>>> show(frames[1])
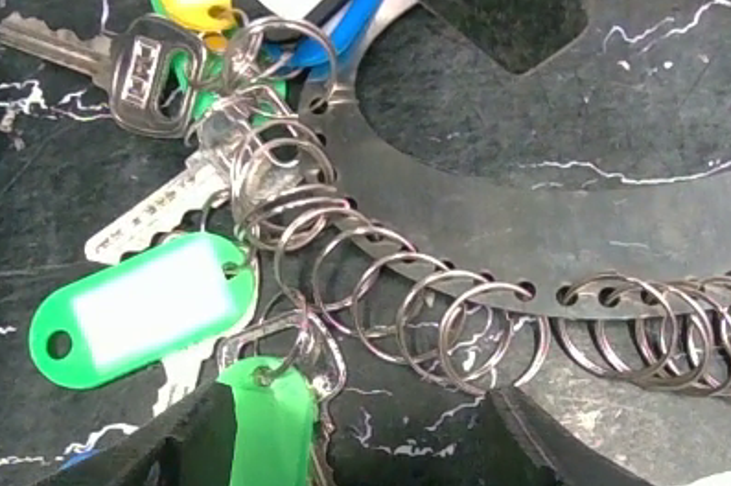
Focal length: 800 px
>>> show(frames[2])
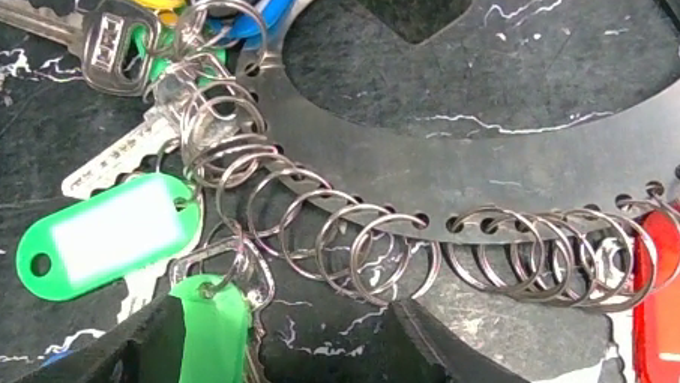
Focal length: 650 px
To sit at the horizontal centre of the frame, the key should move right.
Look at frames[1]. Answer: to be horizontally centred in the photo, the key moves right.
